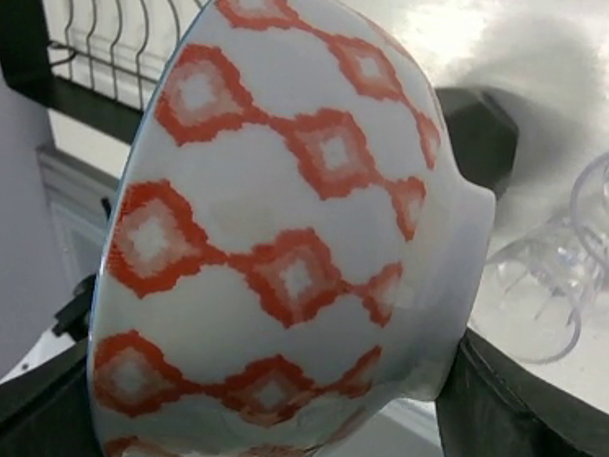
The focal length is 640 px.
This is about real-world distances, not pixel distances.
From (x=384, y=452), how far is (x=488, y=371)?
507 mm

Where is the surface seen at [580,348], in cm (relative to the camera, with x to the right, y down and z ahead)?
(17.4, 7.6, 40.0)

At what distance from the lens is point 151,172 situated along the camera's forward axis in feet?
0.307

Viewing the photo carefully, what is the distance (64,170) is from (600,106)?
602 millimetres

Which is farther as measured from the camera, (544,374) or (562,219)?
(544,374)

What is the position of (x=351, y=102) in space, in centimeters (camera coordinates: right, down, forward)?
(0.8, -2.1, 10.5)

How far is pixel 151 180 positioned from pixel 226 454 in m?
0.050

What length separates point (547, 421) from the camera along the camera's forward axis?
0.083 m

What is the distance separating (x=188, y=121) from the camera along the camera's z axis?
9.6 centimetres

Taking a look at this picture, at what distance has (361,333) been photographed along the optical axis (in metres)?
0.105

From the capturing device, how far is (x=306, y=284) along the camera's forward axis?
98 mm

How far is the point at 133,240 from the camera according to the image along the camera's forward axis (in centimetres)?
9.4

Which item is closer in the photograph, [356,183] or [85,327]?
[356,183]

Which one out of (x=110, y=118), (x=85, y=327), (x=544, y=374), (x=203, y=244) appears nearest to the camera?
(x=203, y=244)

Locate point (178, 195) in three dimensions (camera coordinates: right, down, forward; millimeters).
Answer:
(-18, -5, 94)

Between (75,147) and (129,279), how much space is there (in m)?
0.678

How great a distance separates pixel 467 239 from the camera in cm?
12.5

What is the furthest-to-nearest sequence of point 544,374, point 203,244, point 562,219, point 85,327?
point 85,327 → point 544,374 → point 562,219 → point 203,244

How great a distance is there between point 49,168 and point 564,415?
30.47 inches

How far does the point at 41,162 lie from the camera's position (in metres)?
0.779

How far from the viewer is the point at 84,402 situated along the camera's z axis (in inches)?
4.12

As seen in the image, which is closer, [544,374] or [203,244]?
[203,244]

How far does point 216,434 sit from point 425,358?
0.043 meters
